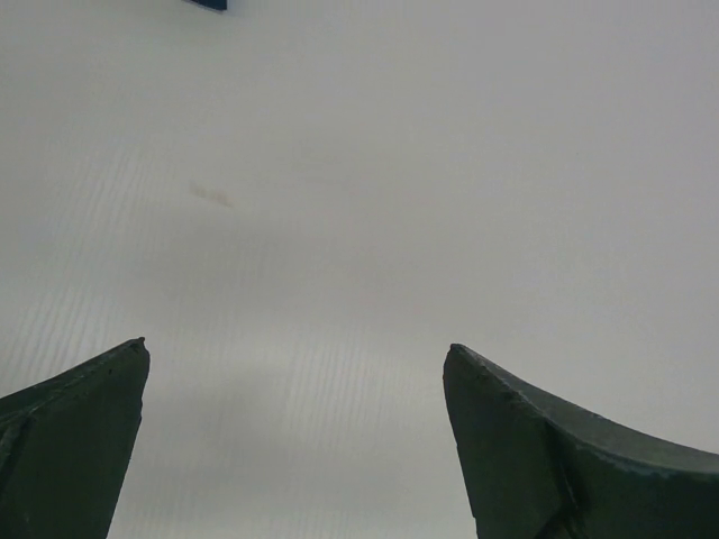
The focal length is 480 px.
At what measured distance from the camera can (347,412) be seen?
0.29m

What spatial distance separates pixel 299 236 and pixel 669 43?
425 millimetres

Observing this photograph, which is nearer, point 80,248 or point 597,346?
point 80,248

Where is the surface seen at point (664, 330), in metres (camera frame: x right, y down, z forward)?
(0.245, 0.049, 0.405)

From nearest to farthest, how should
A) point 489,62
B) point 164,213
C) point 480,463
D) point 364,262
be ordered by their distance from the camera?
point 480,463 → point 164,213 → point 364,262 → point 489,62

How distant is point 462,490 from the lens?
0.31 metres

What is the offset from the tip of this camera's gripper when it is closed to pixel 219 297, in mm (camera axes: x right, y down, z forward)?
(-64, -9, 133)

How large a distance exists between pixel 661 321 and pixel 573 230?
0.11 metres

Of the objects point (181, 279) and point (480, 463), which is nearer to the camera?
point (480, 463)

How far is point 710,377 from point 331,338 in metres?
0.33

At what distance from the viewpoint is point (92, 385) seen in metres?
0.11

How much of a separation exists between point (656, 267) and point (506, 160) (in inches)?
6.32

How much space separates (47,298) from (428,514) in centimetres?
25.7

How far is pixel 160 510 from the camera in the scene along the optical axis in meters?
0.24

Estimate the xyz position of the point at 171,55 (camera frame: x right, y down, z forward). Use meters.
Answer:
(-0.121, -0.137, 0.299)

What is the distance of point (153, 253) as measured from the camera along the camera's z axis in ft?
0.89

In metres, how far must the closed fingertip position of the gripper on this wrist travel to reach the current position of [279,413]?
0.15

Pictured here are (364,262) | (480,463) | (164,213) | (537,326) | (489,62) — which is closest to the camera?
(480,463)

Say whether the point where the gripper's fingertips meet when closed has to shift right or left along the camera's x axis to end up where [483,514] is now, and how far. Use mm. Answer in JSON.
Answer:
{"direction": "right", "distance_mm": 49}

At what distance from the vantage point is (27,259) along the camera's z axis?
246 mm

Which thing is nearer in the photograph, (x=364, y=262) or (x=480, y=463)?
(x=480, y=463)

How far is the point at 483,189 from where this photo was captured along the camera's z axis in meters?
0.37

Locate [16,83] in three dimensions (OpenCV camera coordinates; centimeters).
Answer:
(-19.8, -10.7, 26.2)

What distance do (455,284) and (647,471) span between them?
28.1 centimetres

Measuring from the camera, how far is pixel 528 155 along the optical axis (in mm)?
391

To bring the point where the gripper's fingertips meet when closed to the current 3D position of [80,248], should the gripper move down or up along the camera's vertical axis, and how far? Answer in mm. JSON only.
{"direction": "up", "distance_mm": 37}

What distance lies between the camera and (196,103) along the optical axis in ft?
0.98
